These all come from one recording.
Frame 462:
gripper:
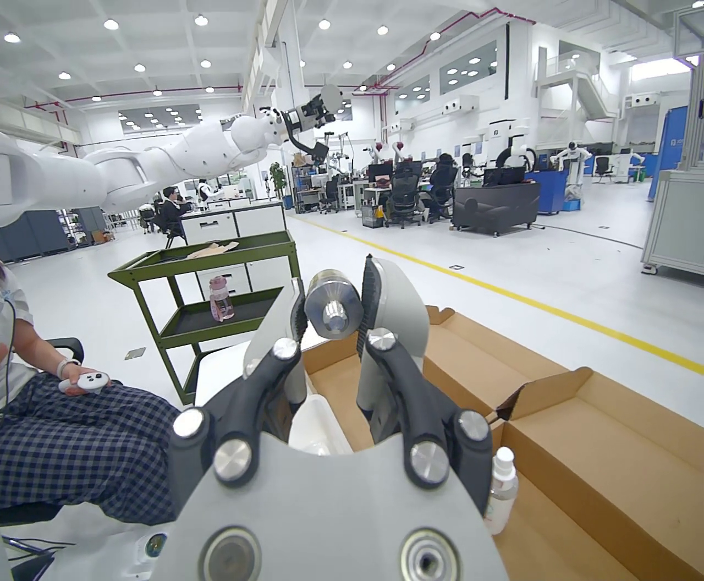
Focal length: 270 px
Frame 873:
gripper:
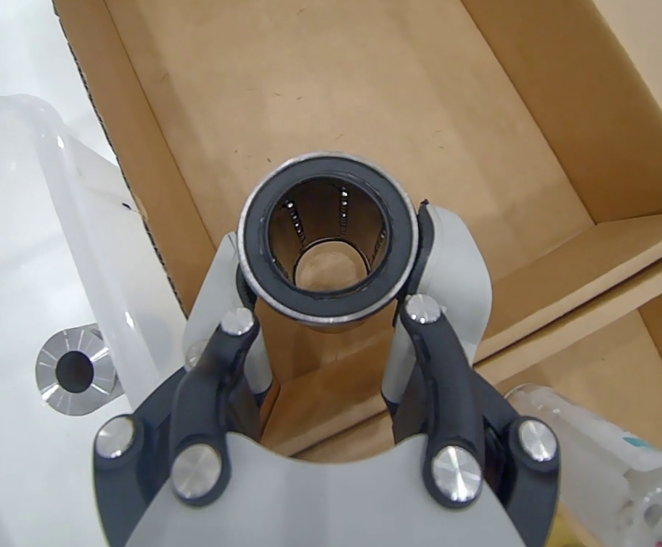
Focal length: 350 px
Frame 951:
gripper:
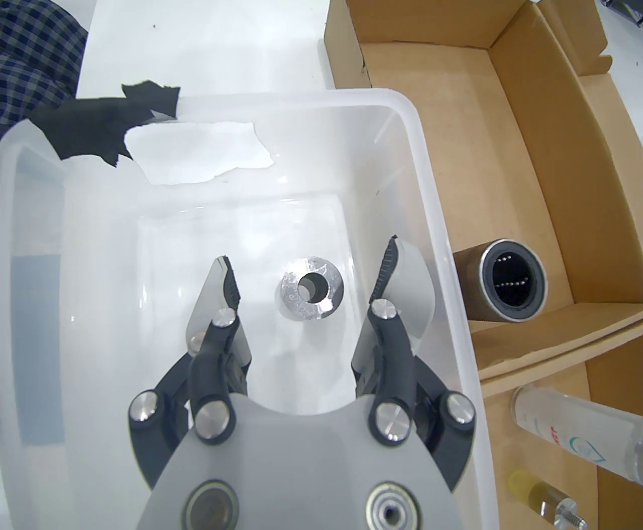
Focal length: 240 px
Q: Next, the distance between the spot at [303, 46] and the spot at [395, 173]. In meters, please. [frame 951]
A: 0.21
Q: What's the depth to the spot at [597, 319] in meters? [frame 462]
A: 1.51
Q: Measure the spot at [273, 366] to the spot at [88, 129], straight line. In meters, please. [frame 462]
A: 9.15
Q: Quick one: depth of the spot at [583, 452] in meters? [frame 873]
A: 0.13
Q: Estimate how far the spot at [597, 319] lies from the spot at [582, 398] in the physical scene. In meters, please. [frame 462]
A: 1.59
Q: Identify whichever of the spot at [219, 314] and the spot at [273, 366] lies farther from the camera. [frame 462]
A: spot at [219, 314]
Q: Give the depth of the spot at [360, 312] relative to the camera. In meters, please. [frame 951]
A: 0.19
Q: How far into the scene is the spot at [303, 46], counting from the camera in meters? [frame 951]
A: 0.24
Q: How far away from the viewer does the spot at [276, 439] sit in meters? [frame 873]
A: 0.14
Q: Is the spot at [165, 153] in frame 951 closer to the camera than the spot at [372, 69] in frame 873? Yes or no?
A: Yes
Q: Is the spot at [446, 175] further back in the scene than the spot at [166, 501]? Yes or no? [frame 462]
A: Yes
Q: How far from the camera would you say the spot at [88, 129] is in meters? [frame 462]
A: 5.92
